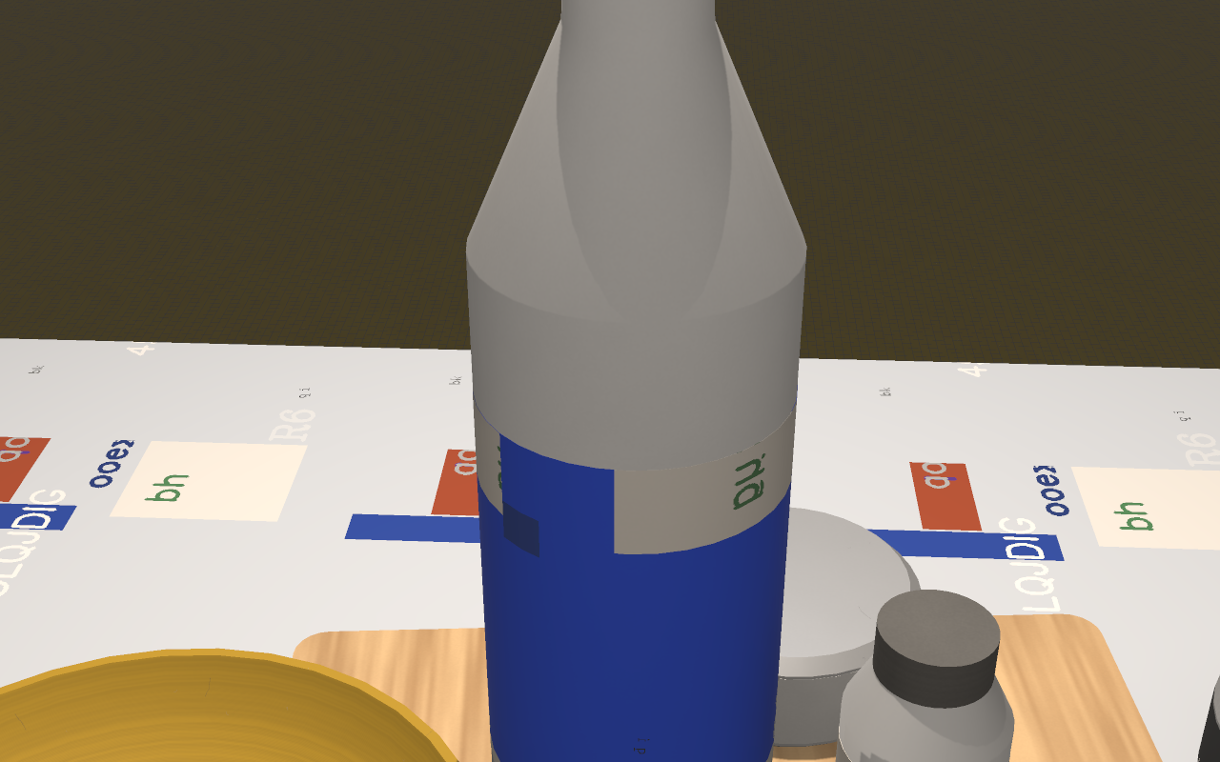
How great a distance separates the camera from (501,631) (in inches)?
15.28

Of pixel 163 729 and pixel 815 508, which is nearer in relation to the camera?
pixel 163 729

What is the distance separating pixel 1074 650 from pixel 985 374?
0.181 m

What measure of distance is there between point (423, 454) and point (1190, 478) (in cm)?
29.5

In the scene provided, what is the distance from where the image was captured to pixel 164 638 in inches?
20.86

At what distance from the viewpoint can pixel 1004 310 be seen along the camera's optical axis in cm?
250.8

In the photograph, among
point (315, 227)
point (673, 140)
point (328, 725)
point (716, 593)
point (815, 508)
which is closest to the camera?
point (673, 140)

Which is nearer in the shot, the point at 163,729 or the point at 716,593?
the point at 716,593

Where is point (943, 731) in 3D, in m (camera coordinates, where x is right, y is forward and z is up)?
(0.081, 0.388, -0.085)

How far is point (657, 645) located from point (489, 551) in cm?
4.7

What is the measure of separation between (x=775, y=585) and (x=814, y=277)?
7.396ft

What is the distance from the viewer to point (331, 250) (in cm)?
270.1

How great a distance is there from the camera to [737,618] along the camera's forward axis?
374 mm

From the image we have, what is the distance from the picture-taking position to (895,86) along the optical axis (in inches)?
133.56

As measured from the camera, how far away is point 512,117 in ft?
10.614

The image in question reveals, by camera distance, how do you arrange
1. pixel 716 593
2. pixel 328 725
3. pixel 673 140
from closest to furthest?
pixel 673 140 < pixel 716 593 < pixel 328 725

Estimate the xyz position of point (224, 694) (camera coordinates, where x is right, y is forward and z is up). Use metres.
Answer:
(-0.111, 0.459, -0.090)

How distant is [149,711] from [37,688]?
0.031 metres

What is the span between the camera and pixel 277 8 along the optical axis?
3.871 m

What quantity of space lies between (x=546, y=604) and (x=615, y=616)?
17mm

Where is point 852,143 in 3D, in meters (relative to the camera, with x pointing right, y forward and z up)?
(0.472, 3.113, 0.462)

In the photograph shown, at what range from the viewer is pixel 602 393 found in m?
0.335
